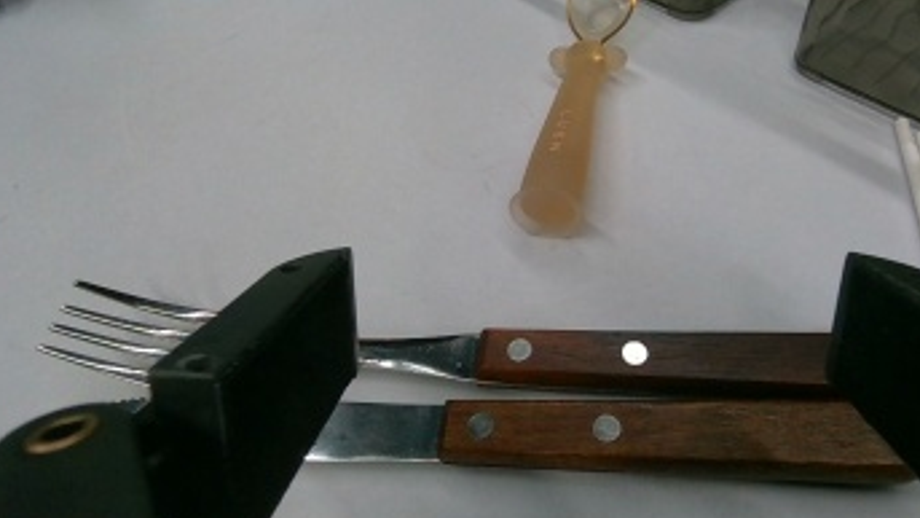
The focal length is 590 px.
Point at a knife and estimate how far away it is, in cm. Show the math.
Location: (803, 441)
Edge pixels: (610, 468), (613, 401)
Span in the image = √((613 − 610)² + (468 − 401)²) = 67 px
Physical span ≈ 1.3 cm
Distance = focal length × physical span ÷ span in the image = 590 × 1.3 ÷ 67 = 11.4 cm
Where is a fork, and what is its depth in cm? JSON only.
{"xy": [720, 363], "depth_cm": 13.1}
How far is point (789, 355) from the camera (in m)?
0.130
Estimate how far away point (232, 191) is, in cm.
19.2
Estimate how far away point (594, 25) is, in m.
0.228
